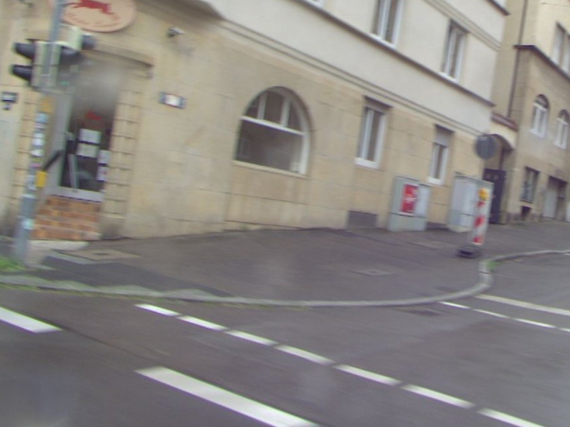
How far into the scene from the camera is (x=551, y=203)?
29040 millimetres

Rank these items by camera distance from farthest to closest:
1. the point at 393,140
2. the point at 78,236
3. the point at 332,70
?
the point at 393,140 → the point at 332,70 → the point at 78,236

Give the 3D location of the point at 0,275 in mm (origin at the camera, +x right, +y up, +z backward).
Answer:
(-3327, -717, -8729)

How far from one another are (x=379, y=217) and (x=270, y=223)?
4.24m

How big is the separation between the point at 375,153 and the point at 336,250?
5207 millimetres

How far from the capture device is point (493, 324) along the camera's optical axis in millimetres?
8566

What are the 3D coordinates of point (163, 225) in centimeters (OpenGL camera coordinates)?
(-217, -20, -1281)

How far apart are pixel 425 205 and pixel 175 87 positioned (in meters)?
8.98

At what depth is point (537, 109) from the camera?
25.7 metres

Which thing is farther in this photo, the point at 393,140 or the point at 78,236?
the point at 393,140

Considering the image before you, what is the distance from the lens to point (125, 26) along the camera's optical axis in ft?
38.5

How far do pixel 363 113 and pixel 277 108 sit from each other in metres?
2.21

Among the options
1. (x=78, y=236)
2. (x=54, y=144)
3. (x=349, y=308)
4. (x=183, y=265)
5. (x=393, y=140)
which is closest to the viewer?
(x=349, y=308)

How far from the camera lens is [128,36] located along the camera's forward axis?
11.9m

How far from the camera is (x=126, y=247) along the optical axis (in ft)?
39.0

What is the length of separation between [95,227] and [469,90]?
44.1 feet

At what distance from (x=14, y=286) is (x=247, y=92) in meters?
6.94

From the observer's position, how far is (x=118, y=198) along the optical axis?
39.6 ft

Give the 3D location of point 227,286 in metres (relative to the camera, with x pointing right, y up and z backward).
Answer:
(-0.72, -0.95, -9.08)

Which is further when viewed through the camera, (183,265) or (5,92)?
(5,92)

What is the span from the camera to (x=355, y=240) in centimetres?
1586

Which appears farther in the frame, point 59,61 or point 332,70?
point 332,70

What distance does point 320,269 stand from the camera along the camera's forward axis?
37.0 feet
